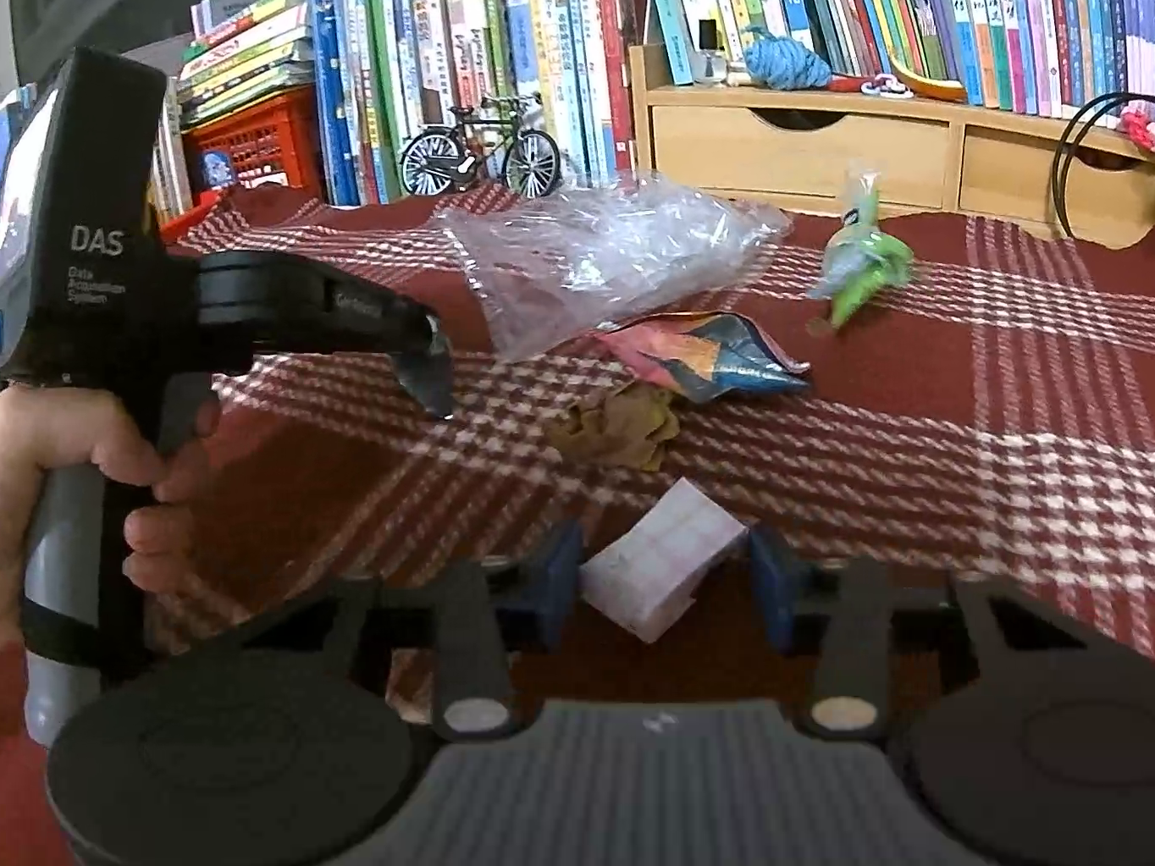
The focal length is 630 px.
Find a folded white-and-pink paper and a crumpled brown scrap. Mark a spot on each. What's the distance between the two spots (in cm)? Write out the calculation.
Folded white-and-pink paper: at (662, 571), depth ≈ 13.0 cm
Crumpled brown scrap: at (620, 427), depth ≈ 21.8 cm
Difference across the image ≈ 2.9 cm
Depth difference = 21.8 - 13.0 = 8.8 cm
Total distance = sqrt(difference across the image^2 + depth difference^2) = sqrt(2.9^2 + 8.8^2) = 9.3 cm
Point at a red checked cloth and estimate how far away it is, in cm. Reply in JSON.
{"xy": [1052, 385], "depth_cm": 23.5}
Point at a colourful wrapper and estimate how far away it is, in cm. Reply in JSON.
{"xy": [713, 355], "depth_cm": 21.6}
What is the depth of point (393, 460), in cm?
22.5
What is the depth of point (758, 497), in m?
0.199
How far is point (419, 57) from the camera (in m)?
0.530
